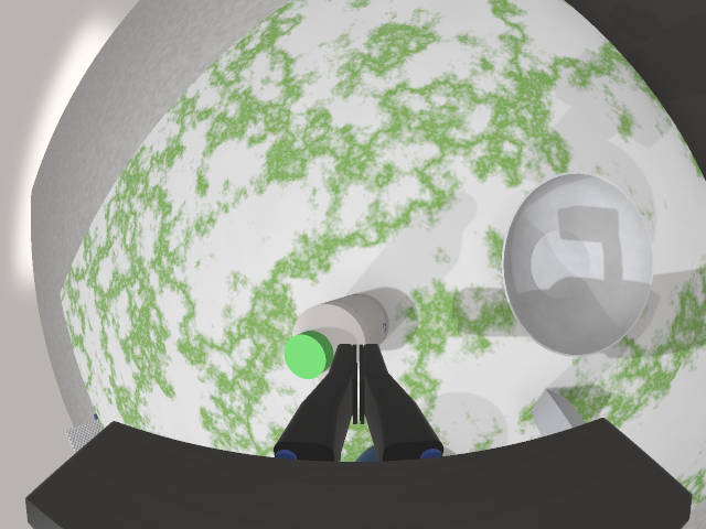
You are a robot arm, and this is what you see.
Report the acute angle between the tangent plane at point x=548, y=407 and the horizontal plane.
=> 90 deg
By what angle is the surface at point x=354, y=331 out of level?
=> 56 deg
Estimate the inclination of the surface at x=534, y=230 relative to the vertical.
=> 46 deg
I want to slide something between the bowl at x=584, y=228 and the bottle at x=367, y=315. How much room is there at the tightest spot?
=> 105 millimetres
